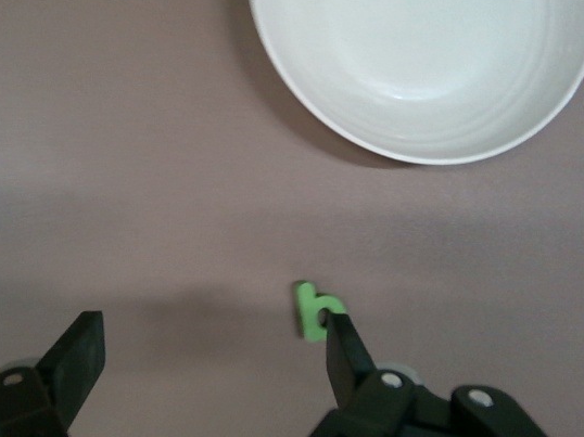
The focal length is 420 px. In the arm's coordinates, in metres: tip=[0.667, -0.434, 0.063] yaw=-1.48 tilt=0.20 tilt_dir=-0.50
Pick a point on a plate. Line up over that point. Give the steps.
Plate: pixel (427, 35)
Going straight down, the gripper lands at: (209, 304)
Offset right in the picture ≈ 0.133 m
Offset up in the picture ≈ 0.154 m
Picture right, in the arm's axes = (cos(yaw), sin(yaw)) = (cos(-1.48), sin(-1.48)) = (0.091, -0.996)
Picture up, in the arm's axes = (-sin(yaw), cos(yaw)) = (0.996, 0.091)
Move = offset right × picture right + offset up × picture up = 0.133 × (0.091, -0.996) + 0.154 × (0.996, 0.091) = (0.165, -0.118) m
Target = tip + move = (0.667, -0.434) + (0.165, -0.118) = (0.832, -0.552) m
Length of the move = √(0.165² + (-0.118)²) = 0.203 m
Lined up before the move (within 0.02 m)? 0.203 ≥ 0.02, so no
